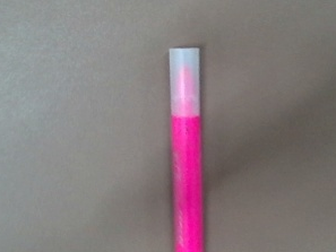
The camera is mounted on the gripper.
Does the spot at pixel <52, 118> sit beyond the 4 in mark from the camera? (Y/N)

Y

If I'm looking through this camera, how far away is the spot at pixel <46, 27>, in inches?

9.3

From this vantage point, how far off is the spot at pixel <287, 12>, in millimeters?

231

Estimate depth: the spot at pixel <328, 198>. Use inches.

9.9

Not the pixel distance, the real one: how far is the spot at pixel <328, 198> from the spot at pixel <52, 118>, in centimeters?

16.4

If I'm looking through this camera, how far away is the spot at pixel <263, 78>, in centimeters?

23.8

